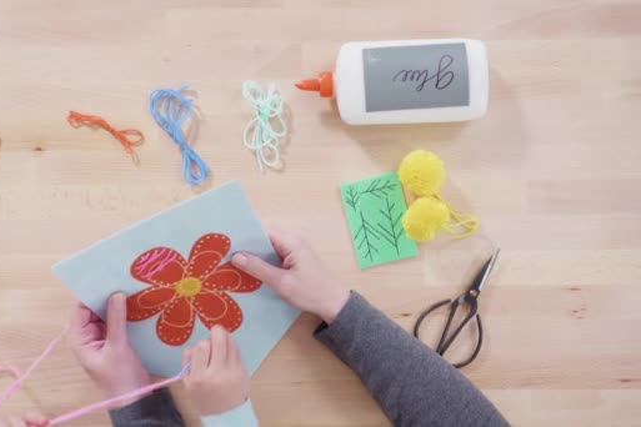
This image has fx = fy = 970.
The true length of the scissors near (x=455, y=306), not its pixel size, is 0.125 m.
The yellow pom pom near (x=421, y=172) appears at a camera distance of 0.976 m.
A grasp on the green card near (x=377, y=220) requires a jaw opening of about 0.061 m.
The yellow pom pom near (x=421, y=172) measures 0.046 m across.
